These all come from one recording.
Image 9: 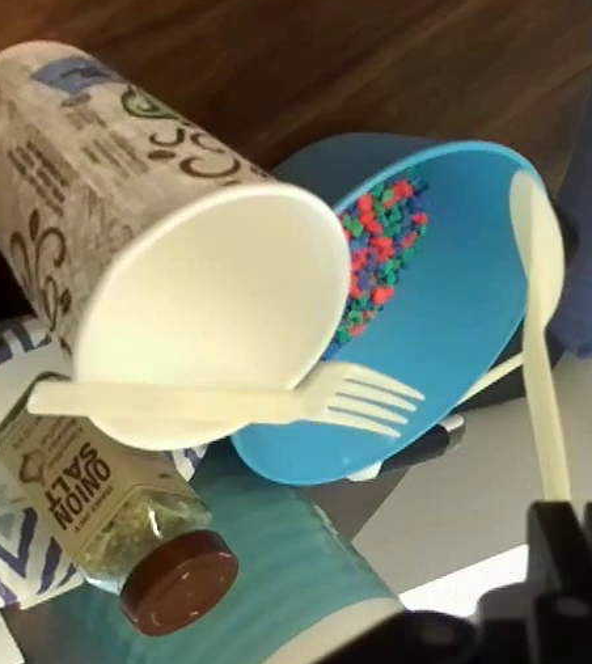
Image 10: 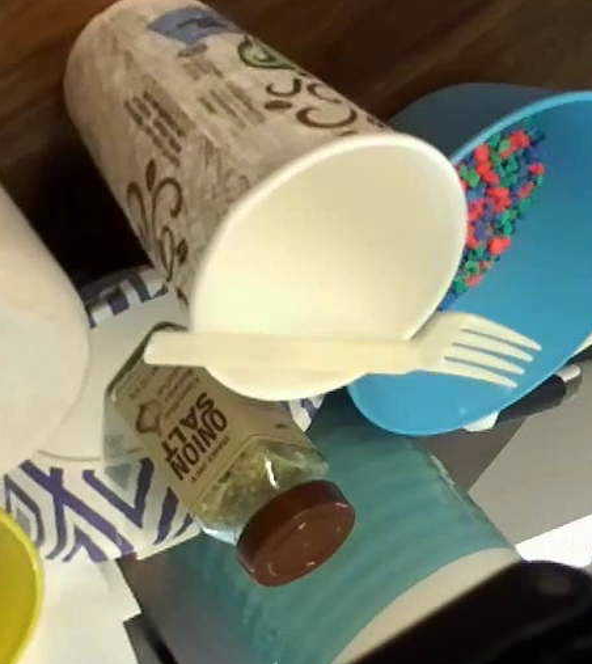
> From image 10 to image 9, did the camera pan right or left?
right
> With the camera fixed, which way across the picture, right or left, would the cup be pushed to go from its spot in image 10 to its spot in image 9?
left
